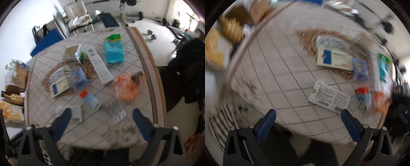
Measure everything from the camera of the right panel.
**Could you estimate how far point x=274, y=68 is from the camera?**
About 225 millimeters

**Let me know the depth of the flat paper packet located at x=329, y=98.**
About 227 millimeters

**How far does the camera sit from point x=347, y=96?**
About 231 millimeters

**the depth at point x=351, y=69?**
About 240 millimeters

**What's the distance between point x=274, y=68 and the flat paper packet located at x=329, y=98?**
About 193 millimeters

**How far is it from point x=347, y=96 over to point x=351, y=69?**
About 94 millimeters

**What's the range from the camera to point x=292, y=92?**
About 223 millimeters

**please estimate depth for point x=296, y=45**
About 236 millimeters

